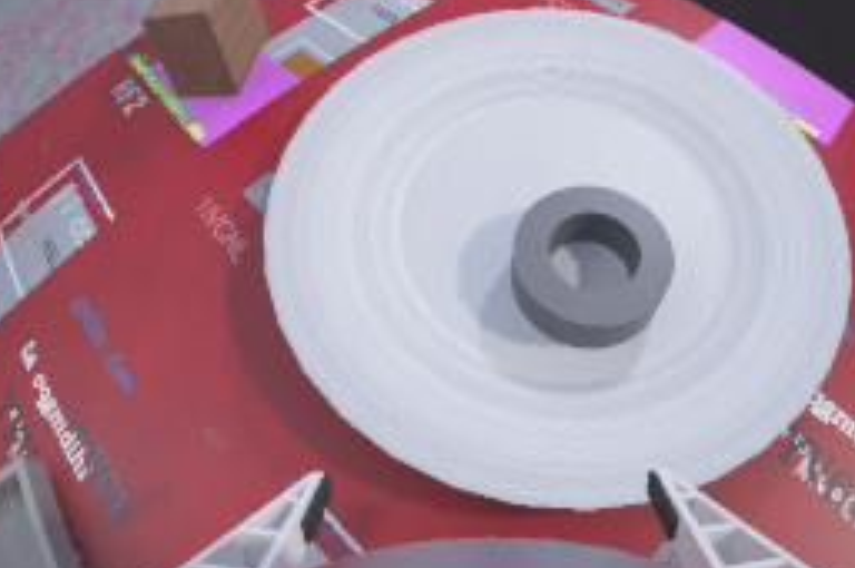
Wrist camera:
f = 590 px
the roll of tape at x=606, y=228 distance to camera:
21.2 cm
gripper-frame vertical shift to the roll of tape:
up by 4.0 cm
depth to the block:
23.5 cm
